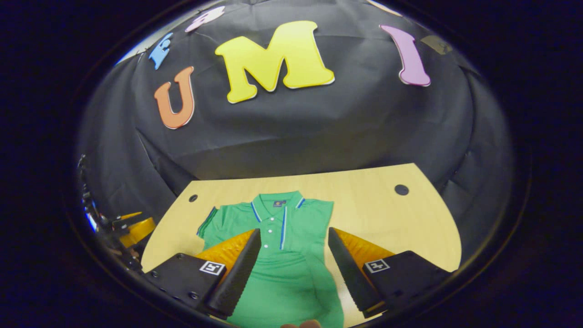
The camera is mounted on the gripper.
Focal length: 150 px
Q1. Could you tell me how far apart the sleeve at 208,222 and the shirt at 273,228 really are?
A1. about 10 inches

Q2. distance camera the spot at pixel 356,253
A2. about 3 inches

Q3. Taking depth into account, what's the distance between the spot at pixel 255,252 and the spot at pixel 271,259?
A3. about 10 inches

Q4. How far does the sleeve at 208,222 lie from the point of view of this shot?
A4. about 17 inches

Q5. For this image, determine the depth of the shirt at 273,228.
A5. about 15 inches

Q6. camera to the spot at pixel 271,259 distance pls
A6. about 12 inches

Q7. What is the distance between the camera and the spot at pixel 385,110?
A7. about 14 inches

